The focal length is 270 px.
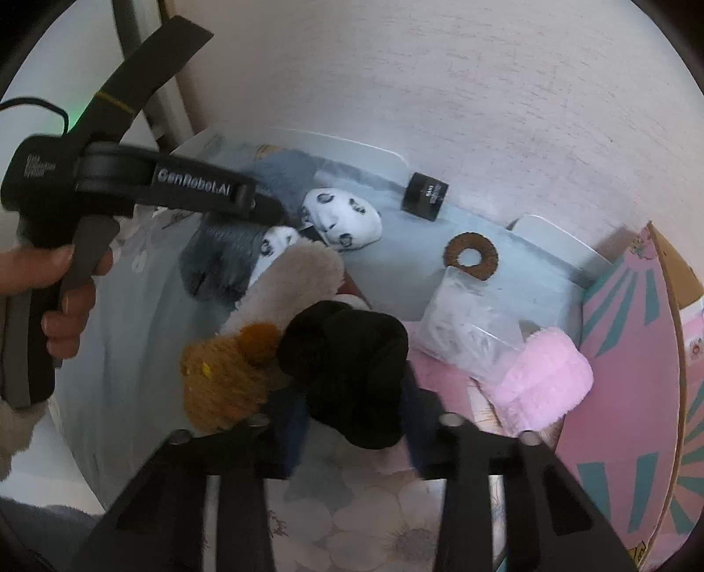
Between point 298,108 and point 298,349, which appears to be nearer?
point 298,349

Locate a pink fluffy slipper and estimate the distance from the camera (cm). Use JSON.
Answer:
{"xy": [546, 383], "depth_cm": 10.9}

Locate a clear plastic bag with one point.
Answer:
[466,325]

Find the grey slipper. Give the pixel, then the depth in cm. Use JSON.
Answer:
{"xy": [229, 251], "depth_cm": 13.5}

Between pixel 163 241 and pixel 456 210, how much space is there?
279 millimetres

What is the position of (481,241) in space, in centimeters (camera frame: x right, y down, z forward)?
(10.3, -4.5, 19.5)

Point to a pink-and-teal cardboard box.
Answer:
(634, 374)

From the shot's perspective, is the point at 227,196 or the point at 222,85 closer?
the point at 227,196

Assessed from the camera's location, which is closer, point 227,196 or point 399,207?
point 227,196

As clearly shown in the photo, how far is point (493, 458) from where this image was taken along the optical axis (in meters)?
0.060

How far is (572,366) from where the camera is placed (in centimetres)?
10.9

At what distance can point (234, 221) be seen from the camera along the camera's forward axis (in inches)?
5.27

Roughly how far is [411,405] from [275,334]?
2.60 inches

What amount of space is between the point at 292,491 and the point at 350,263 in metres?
0.155

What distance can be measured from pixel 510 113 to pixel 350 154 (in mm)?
146

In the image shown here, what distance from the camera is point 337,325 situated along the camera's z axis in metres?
0.106

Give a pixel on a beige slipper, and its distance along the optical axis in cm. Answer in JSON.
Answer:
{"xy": [295, 281], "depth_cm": 12.3}

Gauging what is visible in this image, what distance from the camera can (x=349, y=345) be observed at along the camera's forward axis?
0.340 feet

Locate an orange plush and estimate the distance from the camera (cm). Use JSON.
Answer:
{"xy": [219, 383], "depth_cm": 10.2}

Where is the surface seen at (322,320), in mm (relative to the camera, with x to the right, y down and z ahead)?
(-12, 10, 110)

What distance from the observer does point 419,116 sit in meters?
0.169

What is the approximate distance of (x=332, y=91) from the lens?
0.182m

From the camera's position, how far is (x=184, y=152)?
0.252 meters
